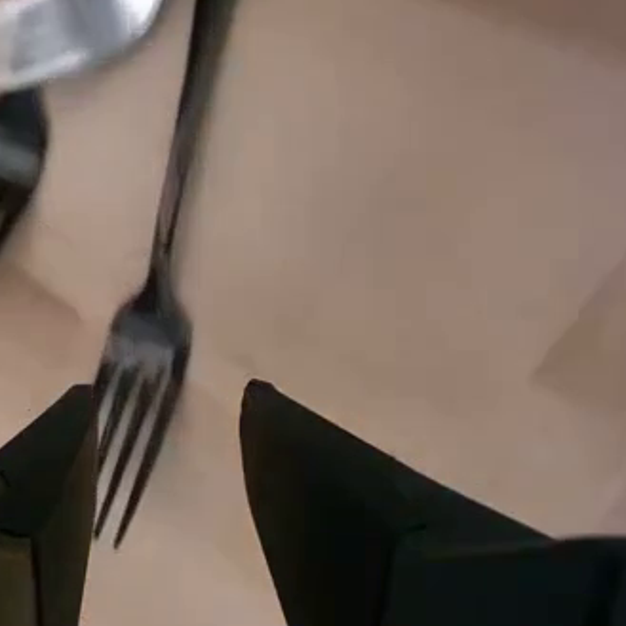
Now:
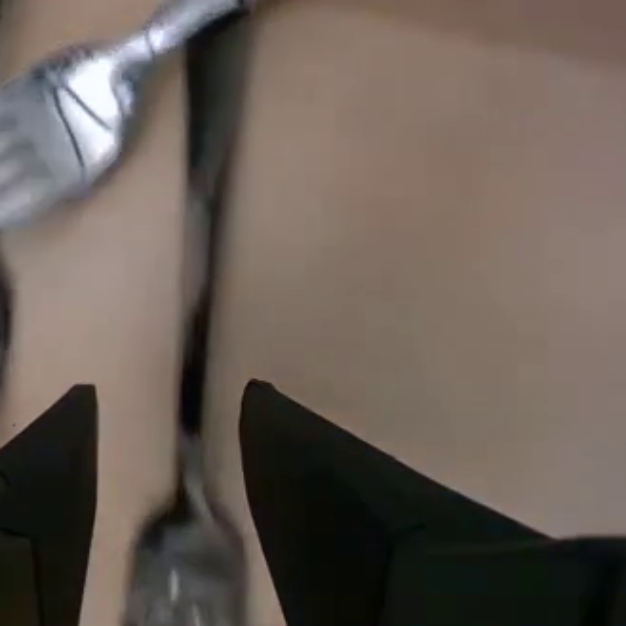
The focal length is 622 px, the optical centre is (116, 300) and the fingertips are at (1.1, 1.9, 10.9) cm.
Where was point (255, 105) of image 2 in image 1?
[242, 22]
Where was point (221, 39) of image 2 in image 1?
out of view
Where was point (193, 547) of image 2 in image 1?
[150, 326]
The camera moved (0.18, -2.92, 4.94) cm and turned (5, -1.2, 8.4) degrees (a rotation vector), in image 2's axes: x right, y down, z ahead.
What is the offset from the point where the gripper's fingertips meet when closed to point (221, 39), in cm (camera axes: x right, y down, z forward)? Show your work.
Match in image 1: out of view, so can't triangulate
Depth by eye ≈ 10.8 cm
Right of the camera = (x - centre x) * depth / focal length = (221 - 116) * 10.8 / 622 = 1.8 cm
Down from the camera = (y - centre y) * depth / focal length = (39 - 300) * 10.8 / 622 = -4.5 cm
Offset = (right, down, depth) - fingertips = (1.8, -4.5, 10.8) - (1.1, 1.9, 10.9) = (0.7, -6.4, -0.1) cm
Between the fingers? no
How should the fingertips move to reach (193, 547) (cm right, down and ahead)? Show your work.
Match in image 1: (150, 326)
Lens distortion: small
With the camera's turn undone = (150, 326) rotated by (-5, 1.2, -8.4) degrees = (171, 374)
Parallax in y = 374 - 547 = -173 px
Pixels from centre = 374 - 300 = 74 px
Depth = (focal length * move down - pixels from centre * move ahead) / parallax = (622 * (-2.92) - 74 * 4.94) / (-173) = (-1816.24 - 365.56) / (-173) = -2181.8 / (-173) = 12.6 cm
Right of the camera = (x - centre x) * depth / focal length = (193 - 116) * 12.6 / 622 = 1.6 cm
Down from the camera = (y - centre y) * depth / focal length = (547 - 300) * 12.6 / 622 = 5.0 cm
Offset = (right, down, depth) - fingertips = (1.6, 5.0, 12.6) - (1.1, 1.9, 10.9) = (0.5, 3.1, 1.7) cm
Between the fingers? no
